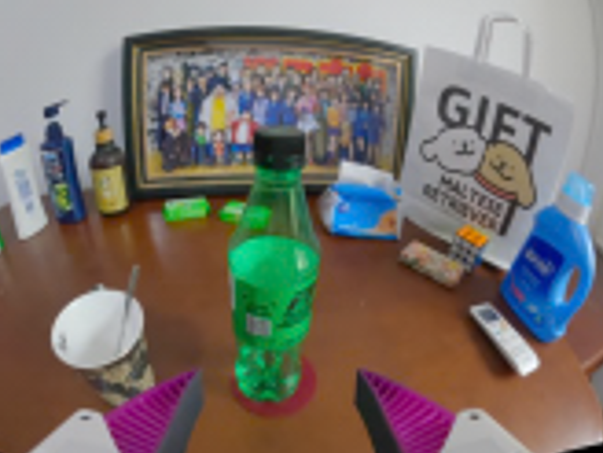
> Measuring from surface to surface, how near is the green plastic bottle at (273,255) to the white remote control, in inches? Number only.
11
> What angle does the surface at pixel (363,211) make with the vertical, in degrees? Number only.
14
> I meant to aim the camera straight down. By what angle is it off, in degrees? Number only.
60
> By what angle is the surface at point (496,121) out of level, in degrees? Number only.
89
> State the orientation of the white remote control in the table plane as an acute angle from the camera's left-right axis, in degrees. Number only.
74
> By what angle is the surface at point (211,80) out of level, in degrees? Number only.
78
